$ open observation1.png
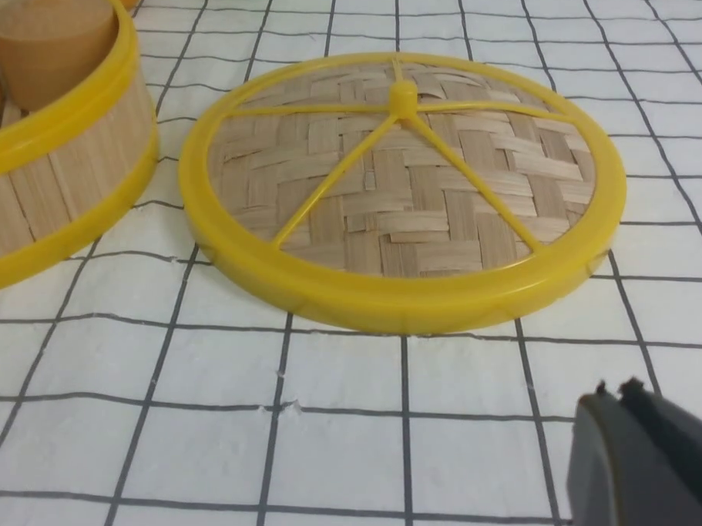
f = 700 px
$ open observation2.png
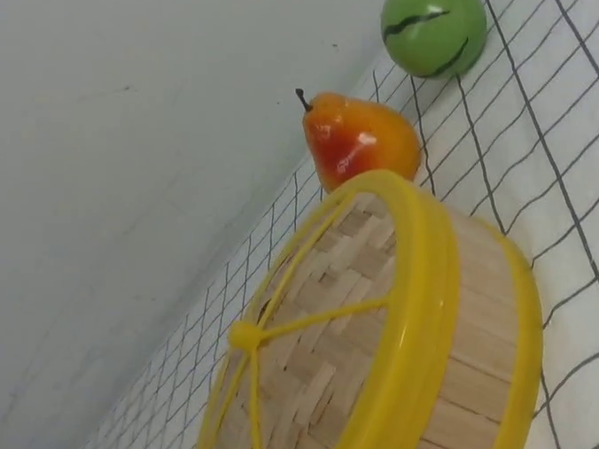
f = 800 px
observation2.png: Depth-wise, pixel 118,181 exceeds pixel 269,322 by 39.8 centimeters.
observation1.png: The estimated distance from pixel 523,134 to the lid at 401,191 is 8.4 centimeters.
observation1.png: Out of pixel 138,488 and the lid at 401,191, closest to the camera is pixel 138,488.
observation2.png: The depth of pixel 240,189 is 90.8 centimeters.
